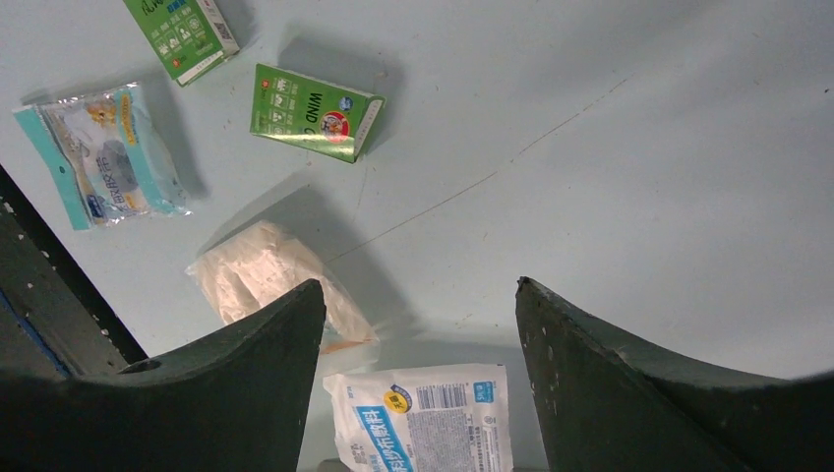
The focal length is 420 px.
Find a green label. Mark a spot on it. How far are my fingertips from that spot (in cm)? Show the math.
Where the fingertips would meet: at (419, 286), depth: about 14.9 cm
Green label: at (311, 113), depth: about 20.3 cm
Forward = object depth - fingertip depth = 20.3 - 14.9 = 5.4 cm
Right of the fingertips: about -5.2 cm
Down from the fingertips: about -7.7 cm
Total distance = sqrt(forward^2 + right^2 + down^2) = sqrt(5.4^2 + (-5.2)^2 + (-7.7)^2) = 10.7 cm
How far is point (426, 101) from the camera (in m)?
0.21
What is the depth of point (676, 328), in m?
0.23
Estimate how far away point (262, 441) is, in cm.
9.1
